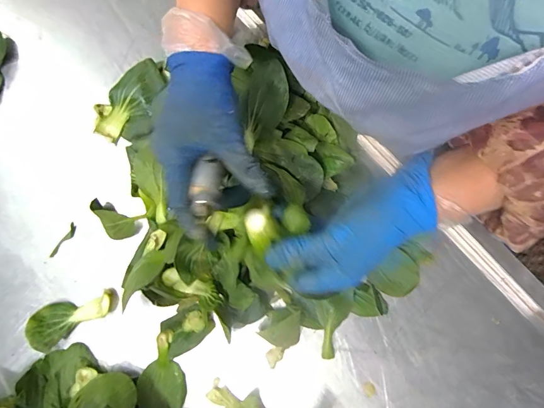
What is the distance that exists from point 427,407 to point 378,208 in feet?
0.795

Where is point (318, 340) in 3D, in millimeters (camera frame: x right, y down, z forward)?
(48, 141, 391)

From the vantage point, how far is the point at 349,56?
19.1cm

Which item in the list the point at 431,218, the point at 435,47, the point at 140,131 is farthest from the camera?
the point at 140,131

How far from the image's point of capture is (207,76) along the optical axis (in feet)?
0.919

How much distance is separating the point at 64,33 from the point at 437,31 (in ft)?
1.475

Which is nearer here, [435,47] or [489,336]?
[435,47]

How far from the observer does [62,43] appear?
460 mm

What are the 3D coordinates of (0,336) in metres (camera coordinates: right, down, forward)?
(-0.289, 0.142, 0.401)

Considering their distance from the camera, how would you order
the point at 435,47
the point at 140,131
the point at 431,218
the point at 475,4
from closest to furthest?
1. the point at 475,4
2. the point at 435,47
3. the point at 431,218
4. the point at 140,131

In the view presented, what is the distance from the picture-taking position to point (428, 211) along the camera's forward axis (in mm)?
260

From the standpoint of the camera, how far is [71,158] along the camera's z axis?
429 mm

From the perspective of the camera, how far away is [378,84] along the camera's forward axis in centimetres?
19.5

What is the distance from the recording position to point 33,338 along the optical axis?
381 mm

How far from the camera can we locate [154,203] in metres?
0.396

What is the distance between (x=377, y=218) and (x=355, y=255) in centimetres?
3.1

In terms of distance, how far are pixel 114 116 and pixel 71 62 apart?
0.099 metres

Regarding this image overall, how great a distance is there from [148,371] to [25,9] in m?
0.462

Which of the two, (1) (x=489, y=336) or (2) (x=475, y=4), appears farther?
(1) (x=489, y=336)

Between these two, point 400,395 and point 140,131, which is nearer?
point 400,395

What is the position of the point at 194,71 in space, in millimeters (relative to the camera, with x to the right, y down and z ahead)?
(-58, -100, 283)

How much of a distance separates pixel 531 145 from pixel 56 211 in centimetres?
45.0

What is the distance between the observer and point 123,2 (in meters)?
0.464
